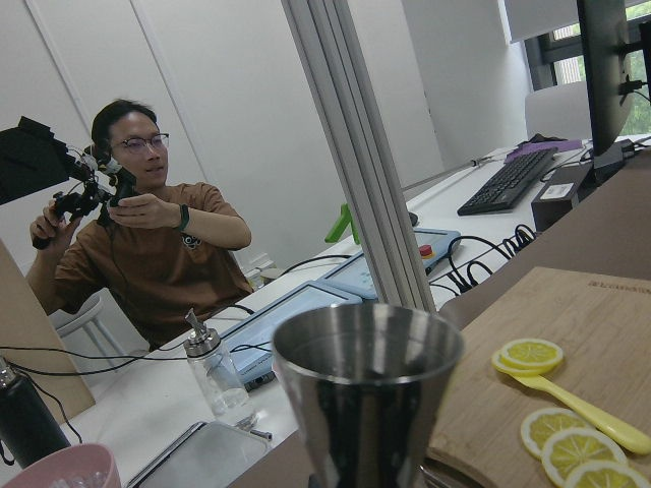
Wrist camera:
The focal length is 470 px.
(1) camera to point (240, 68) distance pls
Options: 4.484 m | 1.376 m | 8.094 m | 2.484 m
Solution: 2.484 m
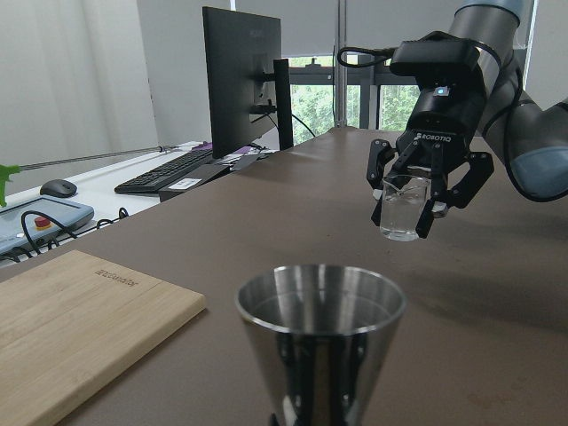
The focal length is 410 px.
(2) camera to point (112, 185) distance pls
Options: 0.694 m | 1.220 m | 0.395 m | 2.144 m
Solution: 1.220 m
